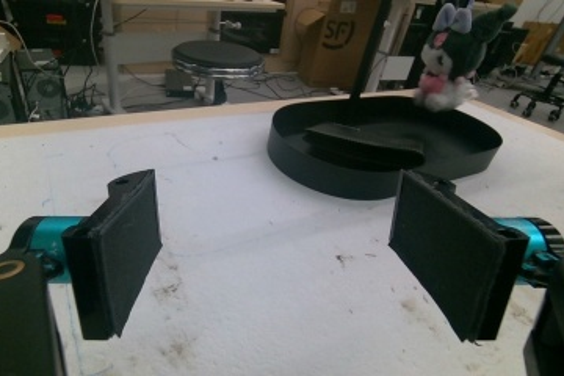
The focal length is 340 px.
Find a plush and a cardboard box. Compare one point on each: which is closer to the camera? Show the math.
Plush: at (461, 35), depth ≈ 40.6 cm
Cardboard box: at (334, 32), depth ≈ 244.7 cm
Compare the depths: 40.6 < 244.7
Closer: plush
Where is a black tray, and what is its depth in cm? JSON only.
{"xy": [461, 143], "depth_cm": 43.2}
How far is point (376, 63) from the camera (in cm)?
212.7
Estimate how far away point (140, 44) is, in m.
1.678
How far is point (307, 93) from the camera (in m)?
2.514
